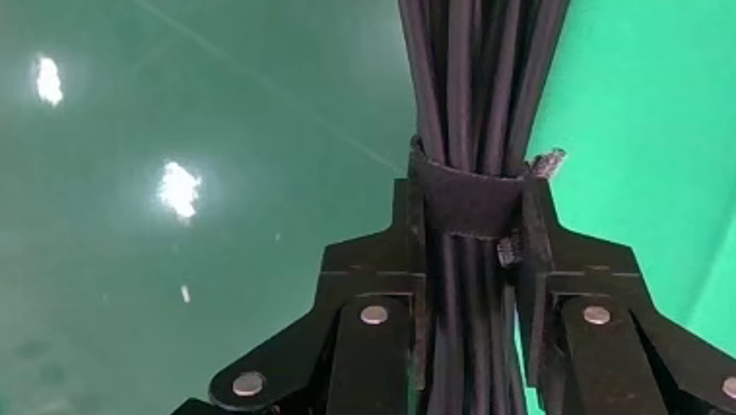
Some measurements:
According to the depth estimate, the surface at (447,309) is 15.4 centimeters from the camera.
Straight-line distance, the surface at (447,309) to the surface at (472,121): 3.5 centimeters.
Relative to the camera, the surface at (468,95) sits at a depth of 14.9 centimeters.
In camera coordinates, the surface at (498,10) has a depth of 14.6 centimeters.
